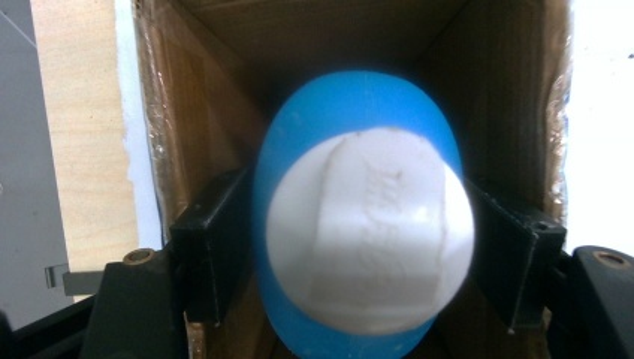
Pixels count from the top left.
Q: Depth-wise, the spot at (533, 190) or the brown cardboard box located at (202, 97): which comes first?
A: spot at (533, 190)
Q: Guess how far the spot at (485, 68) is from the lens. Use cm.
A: 9.9
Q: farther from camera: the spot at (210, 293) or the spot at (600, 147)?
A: spot at (600, 147)
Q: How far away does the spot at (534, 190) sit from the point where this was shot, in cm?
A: 7.0
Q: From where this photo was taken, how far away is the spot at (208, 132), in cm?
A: 10.4
